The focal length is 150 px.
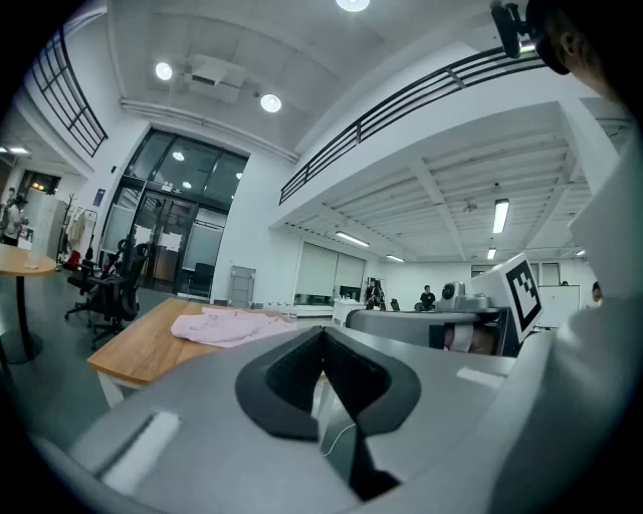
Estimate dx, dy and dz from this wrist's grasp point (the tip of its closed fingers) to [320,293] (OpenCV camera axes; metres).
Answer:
(0.067, 1.417, 5.406)

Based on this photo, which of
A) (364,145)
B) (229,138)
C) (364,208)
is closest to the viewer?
(364,145)

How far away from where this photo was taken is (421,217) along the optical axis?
2626mm

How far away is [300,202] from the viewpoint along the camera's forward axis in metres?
2.702

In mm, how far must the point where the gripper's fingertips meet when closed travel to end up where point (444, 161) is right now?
2134

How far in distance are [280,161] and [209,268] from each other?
157.70 inches

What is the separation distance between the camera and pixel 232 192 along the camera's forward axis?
158.15 inches

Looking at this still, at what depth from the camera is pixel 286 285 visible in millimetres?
4593

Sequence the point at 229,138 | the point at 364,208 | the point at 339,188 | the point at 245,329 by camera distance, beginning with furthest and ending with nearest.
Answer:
the point at 229,138 → the point at 364,208 → the point at 339,188 → the point at 245,329

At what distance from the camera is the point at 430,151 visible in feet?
3.335

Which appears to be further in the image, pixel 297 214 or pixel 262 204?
pixel 262 204

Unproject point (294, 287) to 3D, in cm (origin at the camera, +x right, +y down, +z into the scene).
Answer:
(-76.8, 107.2, 474.1)

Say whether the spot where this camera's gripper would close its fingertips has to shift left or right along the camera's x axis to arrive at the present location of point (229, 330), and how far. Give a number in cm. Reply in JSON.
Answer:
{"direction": "left", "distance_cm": 51.6}

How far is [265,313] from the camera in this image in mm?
1286

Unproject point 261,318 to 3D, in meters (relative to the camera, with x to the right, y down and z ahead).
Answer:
(-0.430, 0.488, 1.051)

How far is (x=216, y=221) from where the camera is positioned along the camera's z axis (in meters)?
3.792

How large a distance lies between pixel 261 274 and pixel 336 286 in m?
2.988

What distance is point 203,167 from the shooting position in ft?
11.443

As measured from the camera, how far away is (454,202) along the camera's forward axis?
1809mm

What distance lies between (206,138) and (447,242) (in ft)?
24.757

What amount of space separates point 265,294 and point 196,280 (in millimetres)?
1904

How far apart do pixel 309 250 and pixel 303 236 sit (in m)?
0.568

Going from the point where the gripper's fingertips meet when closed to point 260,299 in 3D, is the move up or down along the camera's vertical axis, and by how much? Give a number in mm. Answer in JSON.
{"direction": "down", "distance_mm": 1249}

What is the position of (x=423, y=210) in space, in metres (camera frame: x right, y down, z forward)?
(1.892, -0.796, 2.373)

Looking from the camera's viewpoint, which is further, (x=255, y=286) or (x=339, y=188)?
(x=255, y=286)

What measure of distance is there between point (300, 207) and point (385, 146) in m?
1.817

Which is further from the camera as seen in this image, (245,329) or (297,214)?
(297,214)
